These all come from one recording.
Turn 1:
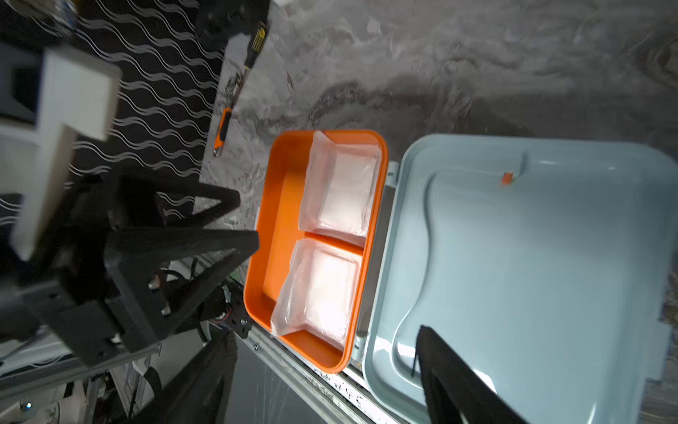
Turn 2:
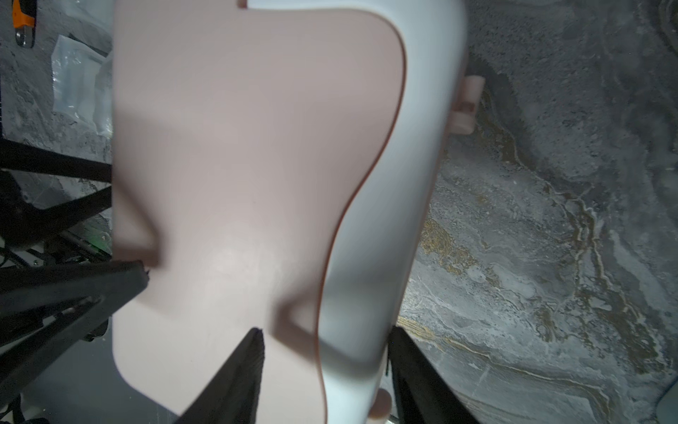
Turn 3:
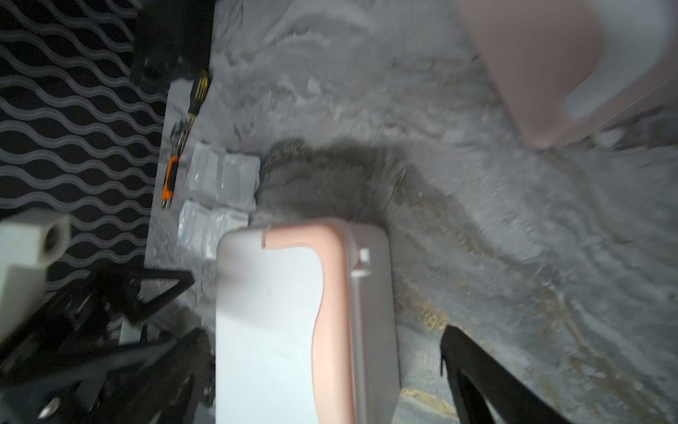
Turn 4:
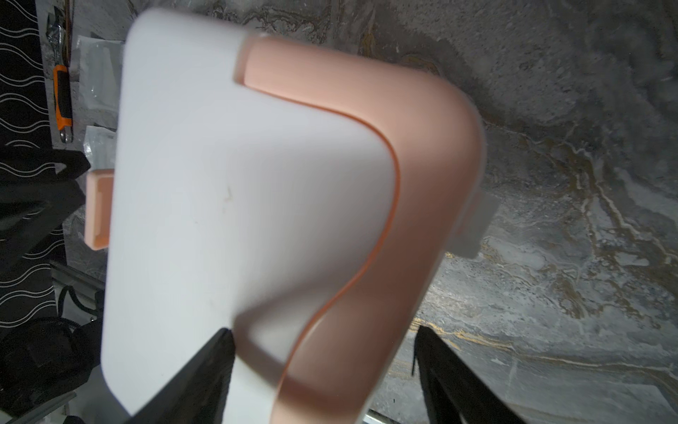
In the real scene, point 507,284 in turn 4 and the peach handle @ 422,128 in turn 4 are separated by nineteen centimetres, point to point.
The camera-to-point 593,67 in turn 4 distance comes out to sixteen centimetres.
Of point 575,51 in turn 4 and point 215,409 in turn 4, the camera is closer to point 215,409 in turn 4.
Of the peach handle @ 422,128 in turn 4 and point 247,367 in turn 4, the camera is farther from point 247,367 in turn 4.
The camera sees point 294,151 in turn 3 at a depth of forty centimetres.
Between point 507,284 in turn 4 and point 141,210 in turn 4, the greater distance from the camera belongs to point 507,284 in turn 4.
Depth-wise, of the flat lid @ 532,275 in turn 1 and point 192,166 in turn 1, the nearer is the flat lid @ 532,275 in turn 1.
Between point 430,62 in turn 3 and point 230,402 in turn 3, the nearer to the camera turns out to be point 230,402 in turn 3.
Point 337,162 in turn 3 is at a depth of thirty-six centimetres.
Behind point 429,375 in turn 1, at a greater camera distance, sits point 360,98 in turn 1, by thirty centimetres.
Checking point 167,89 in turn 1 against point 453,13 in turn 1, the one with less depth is point 453,13 in turn 1.
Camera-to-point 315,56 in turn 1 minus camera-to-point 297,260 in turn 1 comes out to nineteen centimetres.
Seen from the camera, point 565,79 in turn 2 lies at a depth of eighteen centimetres.
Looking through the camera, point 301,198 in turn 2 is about eight centimetres away.
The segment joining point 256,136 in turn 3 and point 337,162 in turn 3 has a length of eighteen centimetres.
